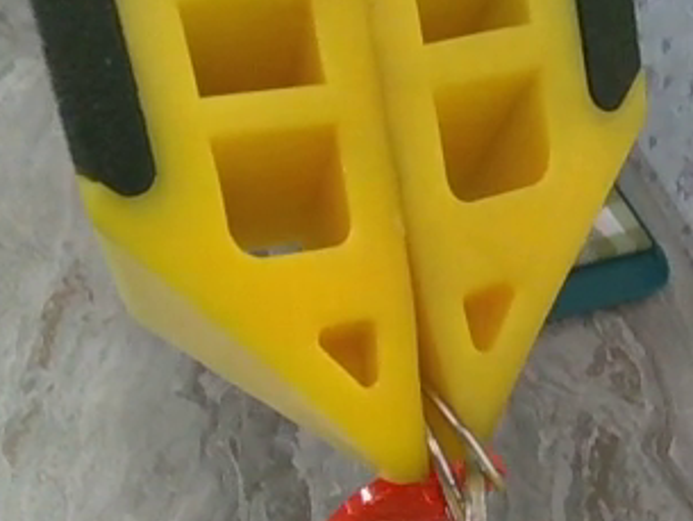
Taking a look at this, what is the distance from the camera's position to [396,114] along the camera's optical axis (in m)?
0.077

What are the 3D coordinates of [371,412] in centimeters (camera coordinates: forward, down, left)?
(7.8, 1.4, -0.2)

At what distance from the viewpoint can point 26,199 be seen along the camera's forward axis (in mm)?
529

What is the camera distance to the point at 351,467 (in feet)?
1.632

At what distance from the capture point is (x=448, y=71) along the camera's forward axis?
0.078 meters

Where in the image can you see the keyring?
(457, 440)

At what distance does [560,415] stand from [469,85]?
53.1 cm

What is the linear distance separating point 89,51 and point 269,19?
0.015 metres

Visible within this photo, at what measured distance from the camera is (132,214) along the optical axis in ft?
0.238

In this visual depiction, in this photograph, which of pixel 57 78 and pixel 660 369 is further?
pixel 660 369

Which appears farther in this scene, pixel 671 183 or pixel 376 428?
pixel 671 183

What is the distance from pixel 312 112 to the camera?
7.6 centimetres

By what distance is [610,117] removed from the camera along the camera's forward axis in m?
0.083

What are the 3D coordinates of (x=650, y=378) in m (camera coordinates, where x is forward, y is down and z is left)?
(0.635, 0.088, -0.226)

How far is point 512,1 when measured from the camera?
0.082 m

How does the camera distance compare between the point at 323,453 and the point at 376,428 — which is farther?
the point at 323,453

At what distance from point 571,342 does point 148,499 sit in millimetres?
320

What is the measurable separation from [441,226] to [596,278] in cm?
61.2
